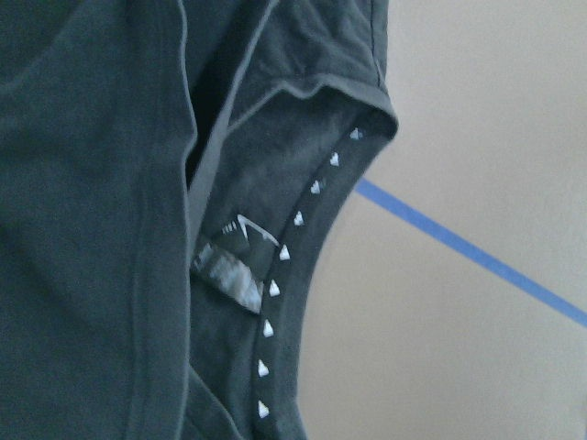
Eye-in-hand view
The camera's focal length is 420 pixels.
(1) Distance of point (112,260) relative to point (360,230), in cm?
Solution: about 13 cm
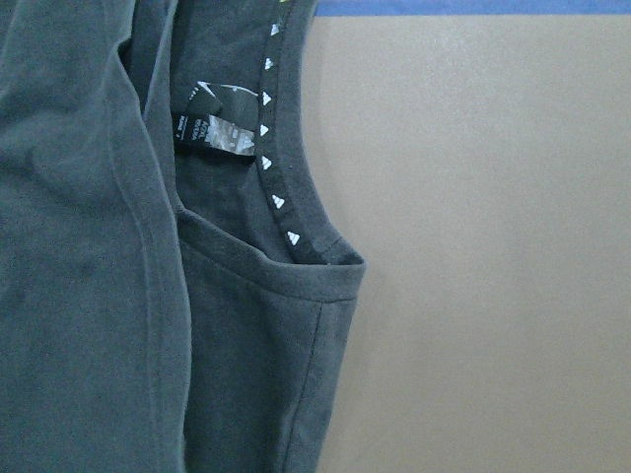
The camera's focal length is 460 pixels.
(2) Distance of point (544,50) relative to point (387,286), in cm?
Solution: about 15 cm
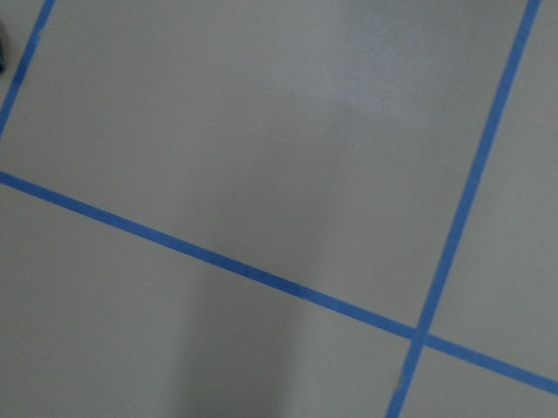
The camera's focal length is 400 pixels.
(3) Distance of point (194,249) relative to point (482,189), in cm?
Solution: about 24 cm
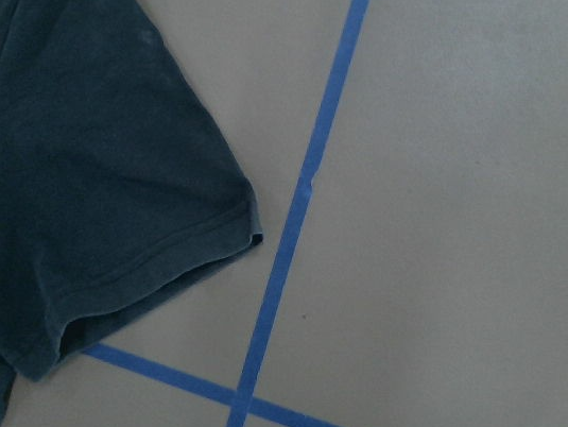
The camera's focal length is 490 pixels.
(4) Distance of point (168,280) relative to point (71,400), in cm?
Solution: about 10 cm
